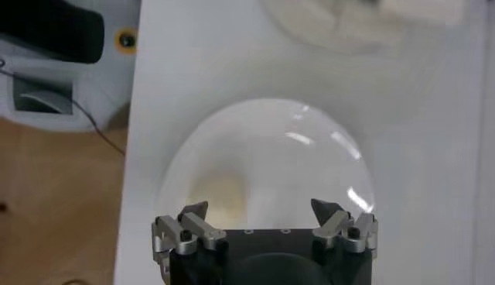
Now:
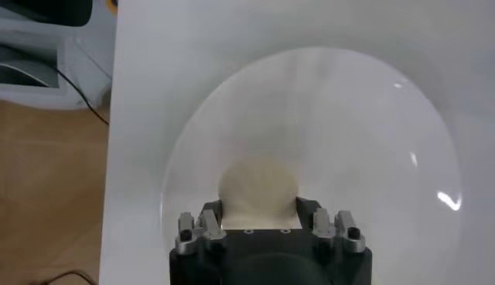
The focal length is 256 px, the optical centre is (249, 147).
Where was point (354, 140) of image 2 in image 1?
[296, 162]
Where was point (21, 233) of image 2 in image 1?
[28, 244]
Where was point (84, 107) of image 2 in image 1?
[92, 130]
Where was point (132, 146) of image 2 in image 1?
[141, 166]
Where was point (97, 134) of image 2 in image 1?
[102, 153]
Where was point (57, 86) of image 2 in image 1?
[71, 113]
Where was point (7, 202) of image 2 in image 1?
[17, 215]
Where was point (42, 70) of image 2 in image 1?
[59, 100]
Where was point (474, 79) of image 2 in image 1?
[384, 118]
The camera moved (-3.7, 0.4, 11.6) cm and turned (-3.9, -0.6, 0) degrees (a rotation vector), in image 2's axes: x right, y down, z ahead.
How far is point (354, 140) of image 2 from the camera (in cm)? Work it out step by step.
Same point in image 1: (296, 162)
Lens distortion: small
With the camera's turn undone = (296, 162) rotated by (3.9, 0.6, 0) degrees = (299, 145)
Parallax in x = 299 - 354 = -55 px
Pixels from centre = 299 - 249 = 50 px
Depth = (focal length * move right - pixels from centre * move ahead) / parallax = (256 * (-3.7) - 50 * 11.6) / (-55) = (-947.2 - 580) / (-55) = -1527.2 / (-55) = 27.8 cm
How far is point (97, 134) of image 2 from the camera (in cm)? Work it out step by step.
Same point in image 1: (102, 153)
Lens distortion: small
With the camera's turn undone = (102, 153) rotated by (3.9, 0.6, 0) degrees = (105, 136)
Parallax in x = 105 - 97 = 8 px, too small to triangulate
Estimated depth: about 94.7 cm
